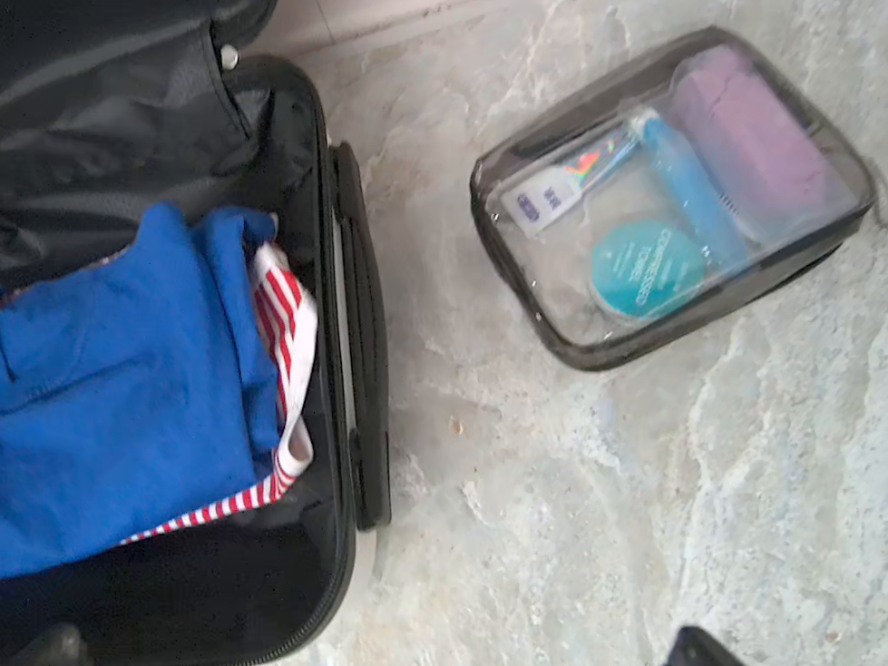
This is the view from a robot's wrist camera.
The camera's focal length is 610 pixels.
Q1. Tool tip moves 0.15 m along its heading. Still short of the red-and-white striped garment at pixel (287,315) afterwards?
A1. Yes

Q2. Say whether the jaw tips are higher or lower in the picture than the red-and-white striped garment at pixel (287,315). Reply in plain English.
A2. The jaw tips are lower in the picture.

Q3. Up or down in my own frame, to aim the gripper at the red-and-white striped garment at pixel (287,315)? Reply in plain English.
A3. To aim directly at the red-and-white striped garment at pixel (287,315), the end effector must shift, in its own frame, down.

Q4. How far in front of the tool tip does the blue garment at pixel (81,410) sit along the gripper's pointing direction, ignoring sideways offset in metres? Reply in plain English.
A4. The blue garment at pixel (81,410) is 0.252 m ahead.

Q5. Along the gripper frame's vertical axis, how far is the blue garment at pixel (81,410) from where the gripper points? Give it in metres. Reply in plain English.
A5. The gripper's vertical error to the blue garment at pixel (81,410), expressed in its own frame, is 0.132 m down.

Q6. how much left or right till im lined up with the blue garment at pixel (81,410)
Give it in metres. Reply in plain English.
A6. Estimate: 0.169 m to the left.

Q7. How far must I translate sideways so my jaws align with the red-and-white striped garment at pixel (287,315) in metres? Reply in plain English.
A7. Looks like 0.039 m to the left.

